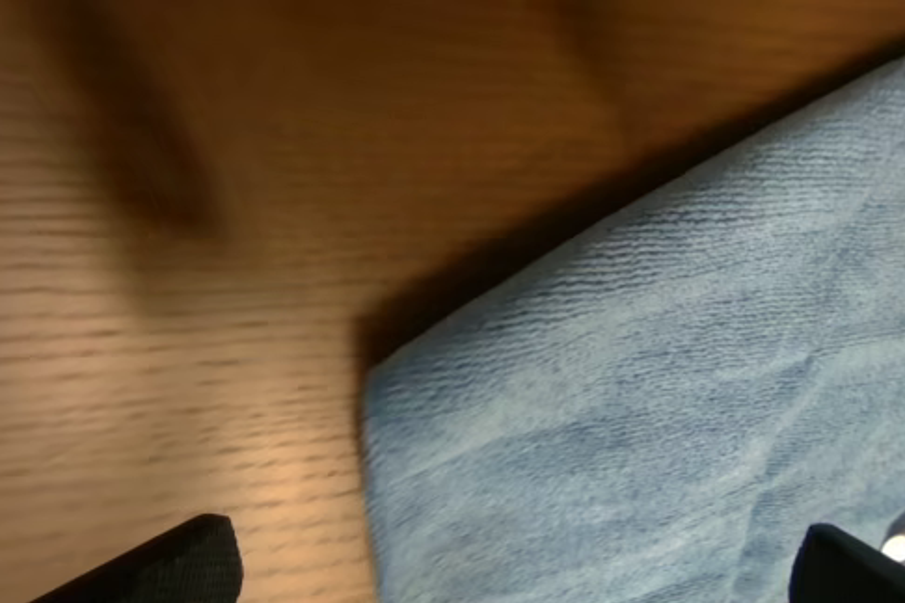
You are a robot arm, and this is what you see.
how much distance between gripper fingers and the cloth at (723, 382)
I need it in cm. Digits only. 13.2
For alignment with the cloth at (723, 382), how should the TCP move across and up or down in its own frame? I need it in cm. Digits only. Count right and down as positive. [7.2, 3.2]
